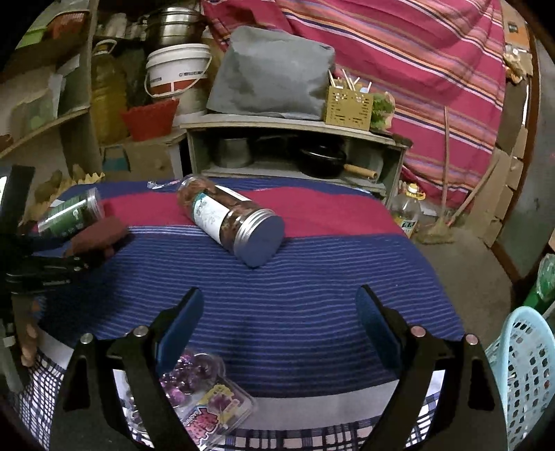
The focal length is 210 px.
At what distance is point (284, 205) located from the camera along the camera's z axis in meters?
0.289

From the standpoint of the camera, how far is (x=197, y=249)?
0.231m

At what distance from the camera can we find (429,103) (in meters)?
0.801

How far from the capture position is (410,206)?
903 millimetres

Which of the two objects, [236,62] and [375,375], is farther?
[236,62]

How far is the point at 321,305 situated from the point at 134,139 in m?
0.798

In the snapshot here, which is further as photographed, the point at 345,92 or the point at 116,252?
the point at 345,92

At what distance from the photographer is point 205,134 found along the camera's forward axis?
0.719m

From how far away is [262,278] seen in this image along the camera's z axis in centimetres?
20.3

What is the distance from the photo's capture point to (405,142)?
50.3cm

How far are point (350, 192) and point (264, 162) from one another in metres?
0.568

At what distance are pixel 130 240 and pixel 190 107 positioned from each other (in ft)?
2.485

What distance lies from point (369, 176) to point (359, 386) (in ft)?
1.888

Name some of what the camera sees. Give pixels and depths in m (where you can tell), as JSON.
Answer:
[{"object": "white bucket", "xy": [177, 69], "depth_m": 0.609}, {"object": "light blue basket", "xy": [527, 368]}]

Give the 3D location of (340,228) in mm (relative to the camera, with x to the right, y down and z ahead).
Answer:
(78, 0, 260)

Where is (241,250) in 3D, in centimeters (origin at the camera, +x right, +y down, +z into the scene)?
(-3.3, 2.0, 19.1)

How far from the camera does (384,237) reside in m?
0.247

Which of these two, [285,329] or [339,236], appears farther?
[339,236]
